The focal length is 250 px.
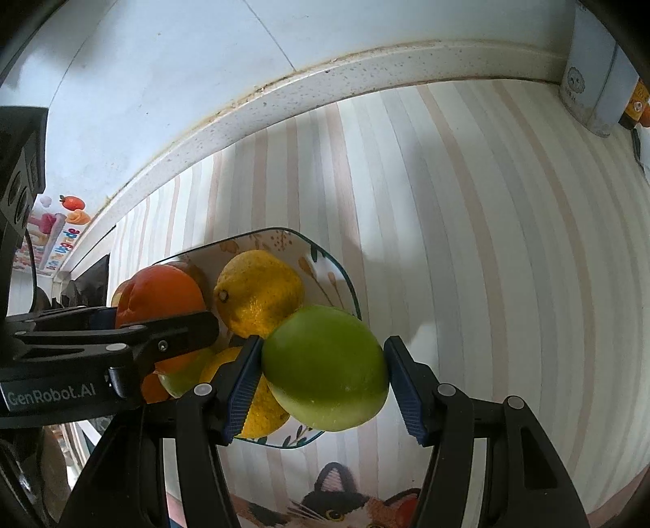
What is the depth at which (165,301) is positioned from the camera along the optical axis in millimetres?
118

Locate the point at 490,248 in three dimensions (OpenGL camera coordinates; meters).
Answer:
(0.116, 0.019, -0.144)

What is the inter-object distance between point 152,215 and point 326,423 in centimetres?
37.0

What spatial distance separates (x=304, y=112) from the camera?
229 mm

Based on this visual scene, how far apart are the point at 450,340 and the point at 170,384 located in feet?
0.674

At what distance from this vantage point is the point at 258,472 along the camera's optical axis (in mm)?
176

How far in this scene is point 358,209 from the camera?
0.609 ft

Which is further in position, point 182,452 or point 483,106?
point 483,106

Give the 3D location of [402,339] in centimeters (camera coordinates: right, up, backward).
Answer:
(5.3, -4.2, -15.8)

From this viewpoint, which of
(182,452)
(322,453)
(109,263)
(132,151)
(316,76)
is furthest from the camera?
(109,263)

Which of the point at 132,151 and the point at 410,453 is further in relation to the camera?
the point at 132,151

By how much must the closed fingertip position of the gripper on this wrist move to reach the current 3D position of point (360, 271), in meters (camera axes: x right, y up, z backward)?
(0.025, 0.040, -0.048)

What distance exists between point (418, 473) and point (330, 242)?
0.626 feet

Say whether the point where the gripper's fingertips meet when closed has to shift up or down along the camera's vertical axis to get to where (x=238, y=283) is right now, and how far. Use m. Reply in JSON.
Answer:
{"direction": "up", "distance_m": 0.032}

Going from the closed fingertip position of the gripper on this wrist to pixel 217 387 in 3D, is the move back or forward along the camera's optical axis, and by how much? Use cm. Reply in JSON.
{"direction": "back", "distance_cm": 5.8}

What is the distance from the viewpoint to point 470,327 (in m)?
0.142

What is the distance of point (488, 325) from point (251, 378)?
146mm

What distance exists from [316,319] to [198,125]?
0.277m

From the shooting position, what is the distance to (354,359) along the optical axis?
79 mm

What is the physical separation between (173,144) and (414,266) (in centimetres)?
30.8

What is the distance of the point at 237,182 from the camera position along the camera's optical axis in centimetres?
24.0

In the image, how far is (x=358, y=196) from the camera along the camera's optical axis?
0.187 m

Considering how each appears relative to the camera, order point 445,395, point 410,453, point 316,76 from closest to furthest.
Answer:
point 445,395
point 410,453
point 316,76

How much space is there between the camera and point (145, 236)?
302 millimetres

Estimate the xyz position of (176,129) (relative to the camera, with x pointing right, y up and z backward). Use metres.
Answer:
(-0.177, 0.177, -0.226)

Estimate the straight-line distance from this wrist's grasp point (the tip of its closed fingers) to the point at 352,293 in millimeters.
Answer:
35
